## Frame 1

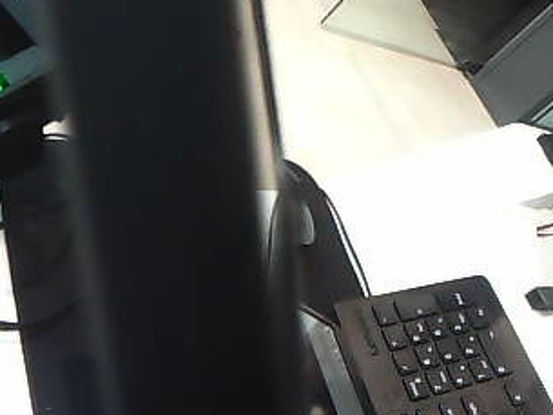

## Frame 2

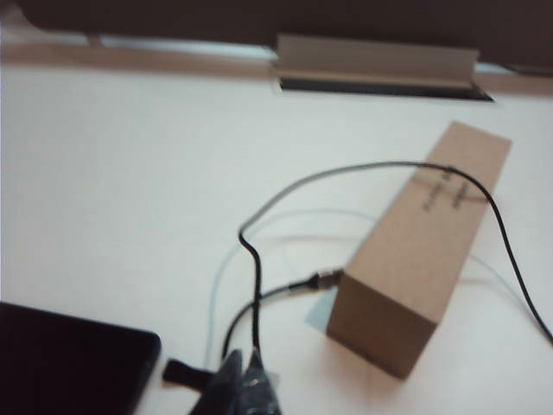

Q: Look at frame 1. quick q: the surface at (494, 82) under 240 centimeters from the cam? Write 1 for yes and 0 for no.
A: 0
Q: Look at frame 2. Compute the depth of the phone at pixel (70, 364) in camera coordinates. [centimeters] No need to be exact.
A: 25 centimeters
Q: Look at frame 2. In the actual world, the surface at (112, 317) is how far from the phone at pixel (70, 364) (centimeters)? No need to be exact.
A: 5 centimeters
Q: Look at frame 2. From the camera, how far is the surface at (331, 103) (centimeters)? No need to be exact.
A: 62 centimeters
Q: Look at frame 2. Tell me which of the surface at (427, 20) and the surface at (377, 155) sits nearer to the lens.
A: the surface at (377, 155)
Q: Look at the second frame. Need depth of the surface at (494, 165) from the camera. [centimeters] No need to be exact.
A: 39 centimeters
